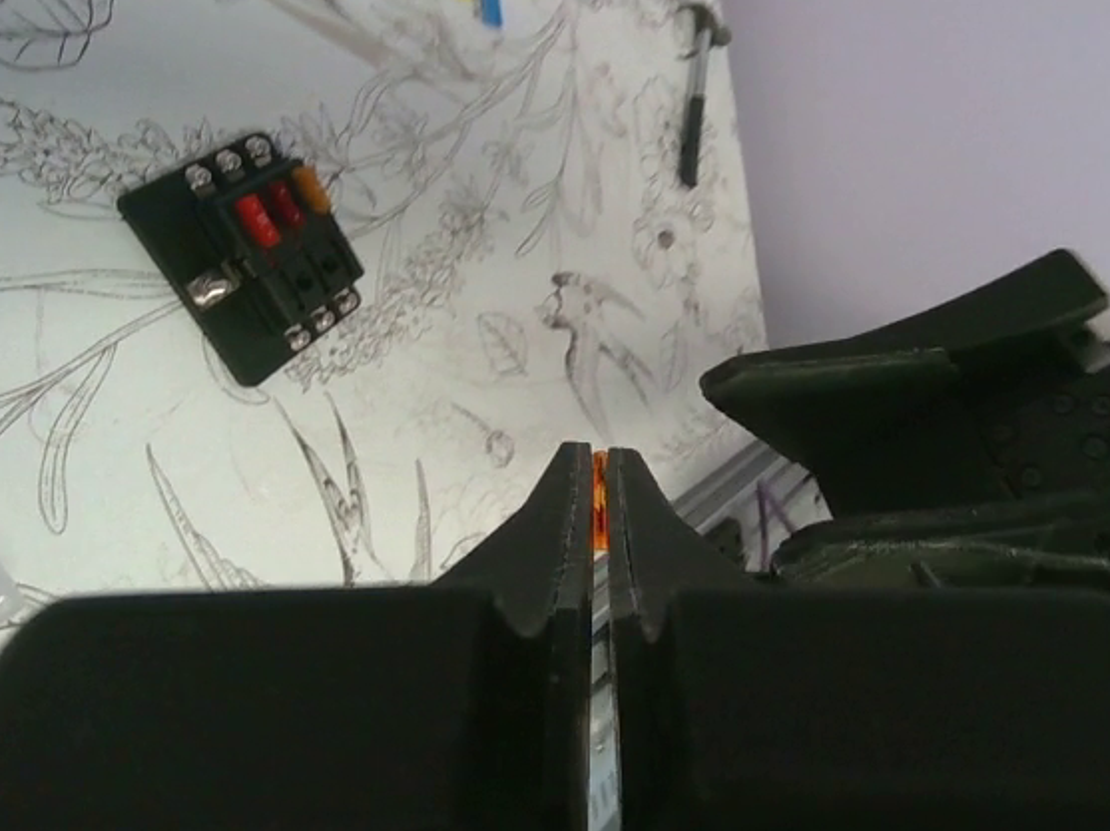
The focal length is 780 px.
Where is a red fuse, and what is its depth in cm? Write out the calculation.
Location: (254, 216)
Opposite edges: (241, 197), (272, 248)
Apparent size = sqrt((272 - 241)^2 + (248 - 197)^2) = 60 px
Real size: about 2.1 cm
Distance = focal length * real size / apparent size = 780 * 2.1 / 60 = 27.3 cm
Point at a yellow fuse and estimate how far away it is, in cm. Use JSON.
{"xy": [305, 180], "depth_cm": 31.1}
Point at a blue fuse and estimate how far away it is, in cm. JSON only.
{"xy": [487, 0], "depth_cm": 44.6}
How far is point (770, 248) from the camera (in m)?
0.78
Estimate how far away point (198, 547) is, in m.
0.29
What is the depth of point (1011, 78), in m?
0.64
